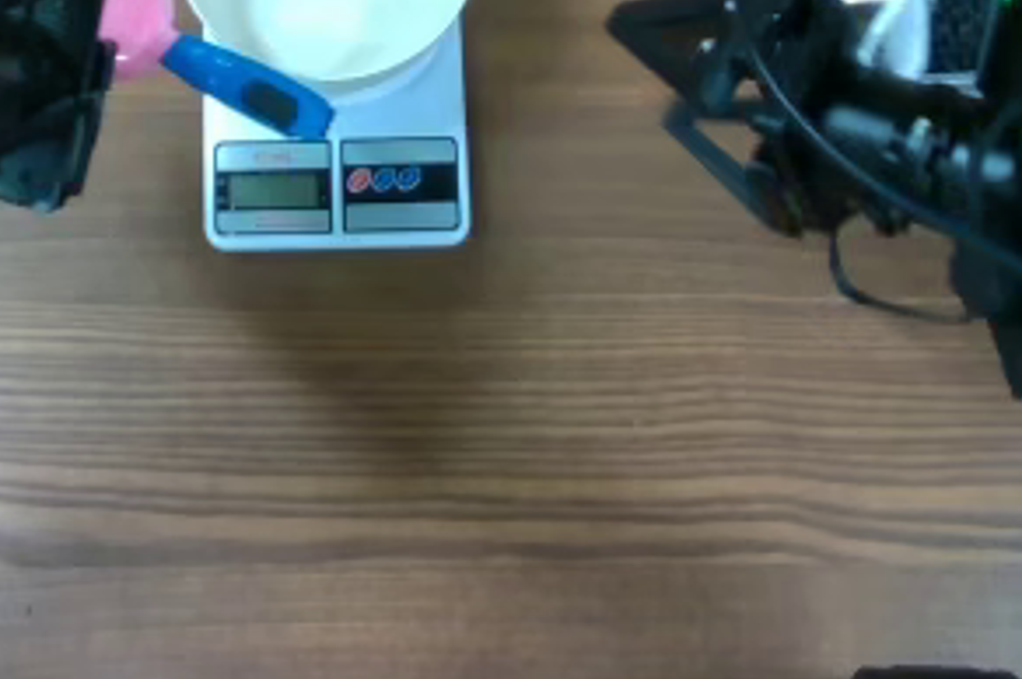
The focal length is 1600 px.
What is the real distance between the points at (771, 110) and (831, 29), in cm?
4.2
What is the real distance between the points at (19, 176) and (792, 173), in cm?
32.6
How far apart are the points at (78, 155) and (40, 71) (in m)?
0.06
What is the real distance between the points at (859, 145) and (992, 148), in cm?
5.2
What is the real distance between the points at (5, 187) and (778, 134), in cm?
32.1
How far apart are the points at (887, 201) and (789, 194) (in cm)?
4.6
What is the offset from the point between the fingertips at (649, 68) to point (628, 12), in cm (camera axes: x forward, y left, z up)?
-3.8, 1.8, 2.2
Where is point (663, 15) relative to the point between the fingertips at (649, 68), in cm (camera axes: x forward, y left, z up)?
-5.0, 0.5, 1.9
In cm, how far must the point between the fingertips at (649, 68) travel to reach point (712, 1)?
7.2
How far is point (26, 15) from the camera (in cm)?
65.9
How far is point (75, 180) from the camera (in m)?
0.68
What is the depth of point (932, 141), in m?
0.64
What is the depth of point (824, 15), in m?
0.66
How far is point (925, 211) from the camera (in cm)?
64.8
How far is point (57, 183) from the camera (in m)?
0.67
